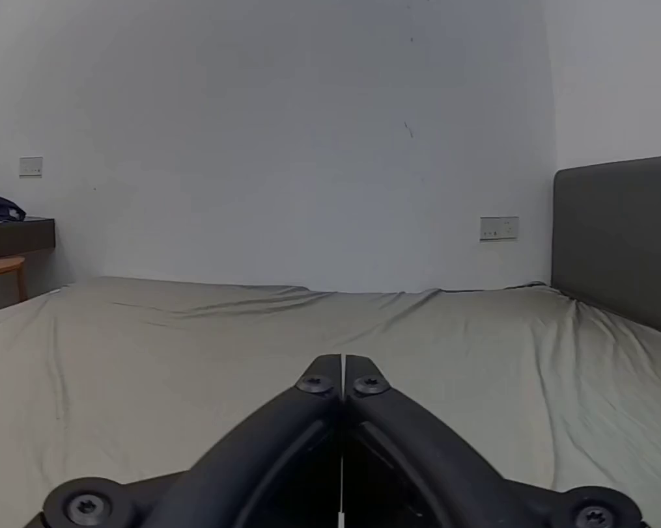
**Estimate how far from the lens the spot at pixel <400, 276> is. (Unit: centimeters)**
From the viewpoint of this photo, the spot at pixel <400, 276> is 147 centimeters away.

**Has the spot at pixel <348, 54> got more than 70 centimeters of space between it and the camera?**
Yes

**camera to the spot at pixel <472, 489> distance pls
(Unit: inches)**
From the viewpoint of this photo, the spot at pixel <472, 489> is 2 inches away.

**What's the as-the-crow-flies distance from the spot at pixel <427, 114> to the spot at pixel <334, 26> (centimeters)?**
The spot at pixel <427, 114> and the spot at pixel <334, 26> are 54 centimeters apart.

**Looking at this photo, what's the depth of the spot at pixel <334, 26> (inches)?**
The spot at pixel <334, 26> appears at a camera distance of 51 inches.

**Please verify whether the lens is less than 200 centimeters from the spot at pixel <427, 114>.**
Yes

